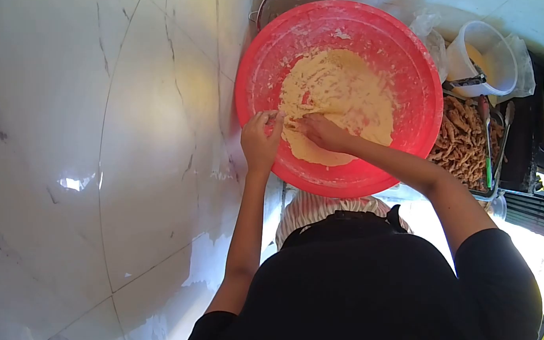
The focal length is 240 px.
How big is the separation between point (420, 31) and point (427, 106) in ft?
0.644

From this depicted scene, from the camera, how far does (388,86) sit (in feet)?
1.884

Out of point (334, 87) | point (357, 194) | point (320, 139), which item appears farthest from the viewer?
point (334, 87)

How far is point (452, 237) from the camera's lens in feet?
0.800

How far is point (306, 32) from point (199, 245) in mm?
531

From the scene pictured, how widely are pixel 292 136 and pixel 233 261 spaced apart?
1.119 ft

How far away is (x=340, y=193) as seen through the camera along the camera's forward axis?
460 millimetres

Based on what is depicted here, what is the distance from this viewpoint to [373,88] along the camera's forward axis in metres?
0.595

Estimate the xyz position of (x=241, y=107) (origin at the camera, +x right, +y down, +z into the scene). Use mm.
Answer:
(-64, -128, 486)

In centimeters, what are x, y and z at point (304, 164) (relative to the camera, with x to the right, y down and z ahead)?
(7.6, -1.2, 56.7)

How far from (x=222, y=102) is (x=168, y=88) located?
186 mm

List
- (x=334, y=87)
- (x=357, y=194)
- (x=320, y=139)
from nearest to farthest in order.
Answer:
1. (x=357, y=194)
2. (x=320, y=139)
3. (x=334, y=87)

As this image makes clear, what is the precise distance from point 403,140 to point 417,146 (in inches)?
2.77

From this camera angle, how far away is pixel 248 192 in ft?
1.476

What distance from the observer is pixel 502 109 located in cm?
49.1

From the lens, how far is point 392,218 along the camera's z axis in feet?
1.213

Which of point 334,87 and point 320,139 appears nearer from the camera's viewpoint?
point 320,139

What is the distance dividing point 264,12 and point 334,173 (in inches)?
16.86

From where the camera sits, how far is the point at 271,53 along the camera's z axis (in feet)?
1.744

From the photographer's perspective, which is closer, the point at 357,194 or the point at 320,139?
the point at 357,194

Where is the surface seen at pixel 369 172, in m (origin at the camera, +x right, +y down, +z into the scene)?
(0.218, 0.006, 0.515)

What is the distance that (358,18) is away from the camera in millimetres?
465
